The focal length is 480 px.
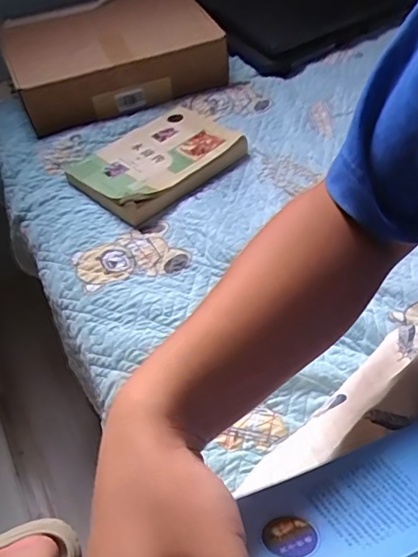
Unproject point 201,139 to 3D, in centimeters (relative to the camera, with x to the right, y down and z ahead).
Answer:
(-0.9, -21.2, 82.3)

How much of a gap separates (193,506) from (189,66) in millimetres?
888

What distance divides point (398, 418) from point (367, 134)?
7.49 inches

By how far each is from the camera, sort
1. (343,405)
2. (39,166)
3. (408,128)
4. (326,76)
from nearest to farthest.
(408,128) → (343,405) → (39,166) → (326,76)

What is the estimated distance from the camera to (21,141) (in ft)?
2.962

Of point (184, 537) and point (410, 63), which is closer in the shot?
point (184, 537)

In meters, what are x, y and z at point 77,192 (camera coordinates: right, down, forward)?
(-0.196, -0.121, 0.784)

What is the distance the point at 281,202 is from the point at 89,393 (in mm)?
384

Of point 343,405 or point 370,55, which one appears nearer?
point 343,405

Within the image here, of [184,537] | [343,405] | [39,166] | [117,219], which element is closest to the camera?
[184,537]

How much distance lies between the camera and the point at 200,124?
2.866ft

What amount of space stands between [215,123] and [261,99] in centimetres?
11.4

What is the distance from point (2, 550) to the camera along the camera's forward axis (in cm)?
54.3

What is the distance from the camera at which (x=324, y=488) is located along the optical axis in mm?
272

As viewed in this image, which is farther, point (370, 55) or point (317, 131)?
point (370, 55)

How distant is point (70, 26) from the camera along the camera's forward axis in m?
1.012

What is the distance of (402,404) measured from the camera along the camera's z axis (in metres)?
0.336

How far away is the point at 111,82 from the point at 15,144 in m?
0.193

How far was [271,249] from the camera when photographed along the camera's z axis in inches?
11.72

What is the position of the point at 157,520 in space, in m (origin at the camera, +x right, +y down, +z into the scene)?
(-0.020, 0.093, 0.175)

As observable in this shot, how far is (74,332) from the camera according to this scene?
635 millimetres

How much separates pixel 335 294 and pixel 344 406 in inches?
5.42

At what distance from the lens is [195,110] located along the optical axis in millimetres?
902
